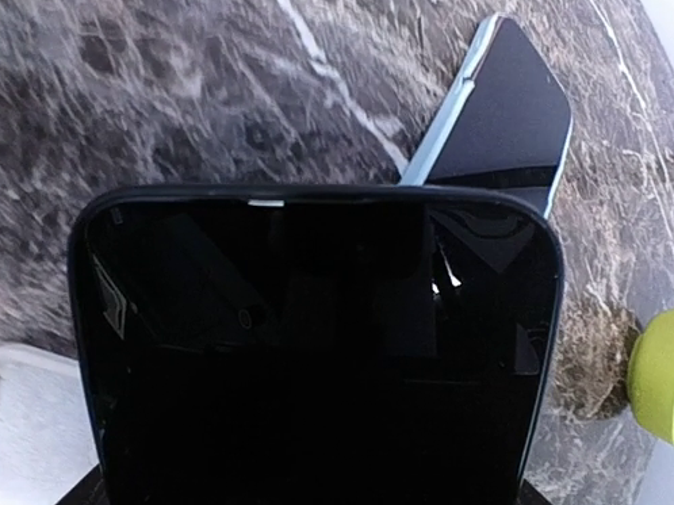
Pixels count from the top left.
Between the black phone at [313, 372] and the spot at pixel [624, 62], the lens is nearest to the black phone at [313, 372].
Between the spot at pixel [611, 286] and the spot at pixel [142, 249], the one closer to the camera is the spot at pixel [142, 249].
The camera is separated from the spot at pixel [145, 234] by 0.06 m.
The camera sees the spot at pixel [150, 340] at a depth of 0.06 m.
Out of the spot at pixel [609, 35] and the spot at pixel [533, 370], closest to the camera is the spot at pixel [533, 370].
